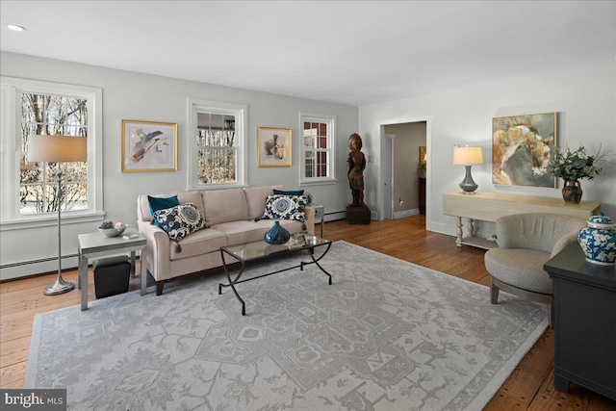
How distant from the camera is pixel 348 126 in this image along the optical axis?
674 cm

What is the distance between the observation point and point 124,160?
4055 mm

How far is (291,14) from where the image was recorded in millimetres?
2541

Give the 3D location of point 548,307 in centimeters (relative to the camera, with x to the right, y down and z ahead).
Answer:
(200, 85, 263)

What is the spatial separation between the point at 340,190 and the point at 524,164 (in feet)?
10.7

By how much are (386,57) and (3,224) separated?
4590 mm

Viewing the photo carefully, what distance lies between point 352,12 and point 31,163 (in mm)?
3840

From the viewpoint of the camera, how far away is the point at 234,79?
4500 millimetres

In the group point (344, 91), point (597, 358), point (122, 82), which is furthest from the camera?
point (344, 91)

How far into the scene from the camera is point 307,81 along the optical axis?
4629 mm

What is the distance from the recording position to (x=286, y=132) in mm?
5660

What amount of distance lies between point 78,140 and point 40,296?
5.14ft

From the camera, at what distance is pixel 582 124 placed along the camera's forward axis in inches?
157

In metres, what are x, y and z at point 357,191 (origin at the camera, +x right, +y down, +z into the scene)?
(1.00, -0.29, 6.34)

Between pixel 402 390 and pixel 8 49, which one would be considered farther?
pixel 8 49

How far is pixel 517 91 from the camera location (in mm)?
4535

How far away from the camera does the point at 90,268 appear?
12.6 ft

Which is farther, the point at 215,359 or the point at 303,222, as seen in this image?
the point at 303,222

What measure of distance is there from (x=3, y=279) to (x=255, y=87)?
396 centimetres

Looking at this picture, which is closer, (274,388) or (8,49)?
(274,388)

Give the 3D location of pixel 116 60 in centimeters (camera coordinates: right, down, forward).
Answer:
(-218, -166, 360)

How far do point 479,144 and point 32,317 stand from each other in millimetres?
5871

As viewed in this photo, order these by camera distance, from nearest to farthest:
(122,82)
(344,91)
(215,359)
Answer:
(215,359) < (122,82) < (344,91)
